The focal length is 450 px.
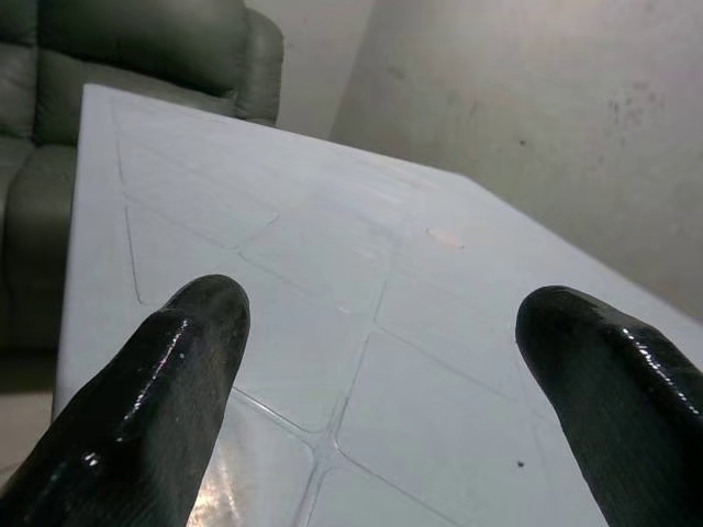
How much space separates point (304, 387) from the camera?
0.225 m

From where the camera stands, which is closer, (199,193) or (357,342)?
(357,342)

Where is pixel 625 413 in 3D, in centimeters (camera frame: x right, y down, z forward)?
(4.2, 2.3, 7.0)

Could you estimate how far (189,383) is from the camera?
2.75 inches

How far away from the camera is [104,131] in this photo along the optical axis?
0.470 metres

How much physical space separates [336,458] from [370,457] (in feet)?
0.055

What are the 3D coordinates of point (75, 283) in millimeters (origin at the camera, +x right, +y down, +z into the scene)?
(-148, 11, 235)

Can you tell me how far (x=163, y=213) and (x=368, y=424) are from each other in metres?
0.230

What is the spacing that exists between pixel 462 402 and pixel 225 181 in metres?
0.323

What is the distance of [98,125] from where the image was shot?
0.478 m

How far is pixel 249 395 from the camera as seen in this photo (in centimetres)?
20.6

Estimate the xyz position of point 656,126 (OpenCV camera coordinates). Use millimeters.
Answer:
(604, -275, 905)

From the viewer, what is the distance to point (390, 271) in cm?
39.9

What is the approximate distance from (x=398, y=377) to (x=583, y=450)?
0.185 m

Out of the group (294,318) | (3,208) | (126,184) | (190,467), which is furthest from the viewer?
(3,208)

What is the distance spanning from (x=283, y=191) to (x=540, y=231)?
499 millimetres

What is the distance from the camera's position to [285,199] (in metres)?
0.474

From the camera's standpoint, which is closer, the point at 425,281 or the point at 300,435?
the point at 300,435

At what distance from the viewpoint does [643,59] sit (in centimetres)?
93.4

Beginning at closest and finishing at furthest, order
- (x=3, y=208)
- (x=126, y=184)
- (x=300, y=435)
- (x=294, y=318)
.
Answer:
1. (x=300, y=435)
2. (x=294, y=318)
3. (x=126, y=184)
4. (x=3, y=208)

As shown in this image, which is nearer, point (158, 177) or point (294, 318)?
point (294, 318)

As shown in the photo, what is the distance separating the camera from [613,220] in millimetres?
958

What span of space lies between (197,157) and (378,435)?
15.50 inches
